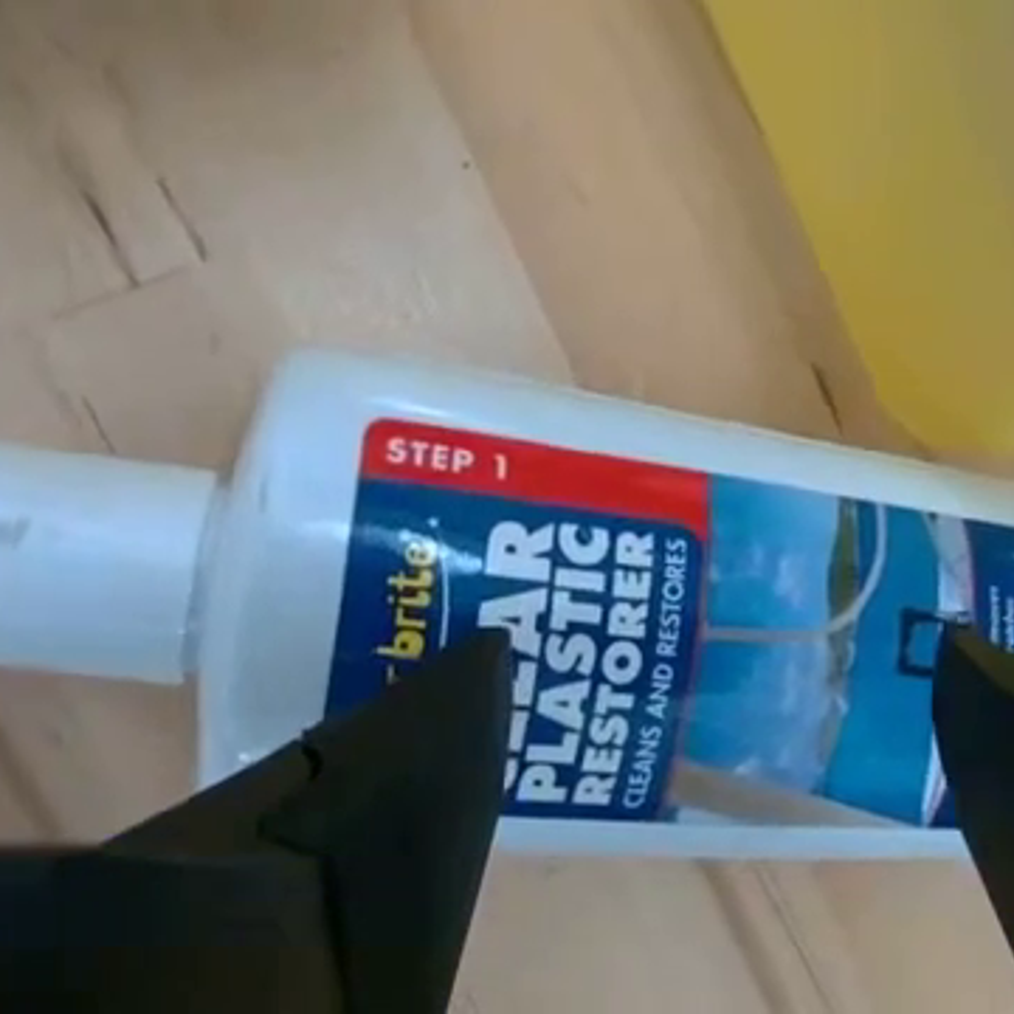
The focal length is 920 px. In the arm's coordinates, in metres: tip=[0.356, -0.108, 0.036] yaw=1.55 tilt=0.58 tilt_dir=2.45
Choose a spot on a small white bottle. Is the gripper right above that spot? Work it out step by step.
Small white bottle: pixel (584, 637)
Spot straight below the gripper: (677, 658)
Offset right in the picture ≈ -0.013 m
Offset up in the picture ≈ 0.003 m
Picture right, in the arm's axes = (cos(yaw), sin(yaw)) = (cos(1.55), sin(1.55)) = (0.021, 1.000)
Picture up, in the arm's axes = (-sin(yaw), cos(yaw)) = (-1.000, 0.021)
Move = offset right · picture right + offset up · picture up = -0.013 · (0.021, 1.000) + 0.003 · (-1.000, 0.021) = (-0.003, -0.013) m
Goal = tip + move = (0.356, -0.108) + (-0.003, -0.013) = (0.353, -0.121) m
Distance to move = √((-0.003)² + (-0.013)²) = 0.013 m
Lined up (within 0.02 m)? 0.013 < 0.02, so yes
